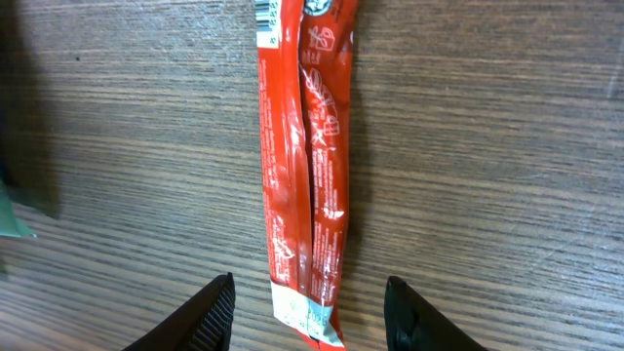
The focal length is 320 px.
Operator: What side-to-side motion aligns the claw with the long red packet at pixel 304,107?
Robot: left: 0.1 centimeters
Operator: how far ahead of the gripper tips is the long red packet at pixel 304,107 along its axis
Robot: 1.5 centimeters
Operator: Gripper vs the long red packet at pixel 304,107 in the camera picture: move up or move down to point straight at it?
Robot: up
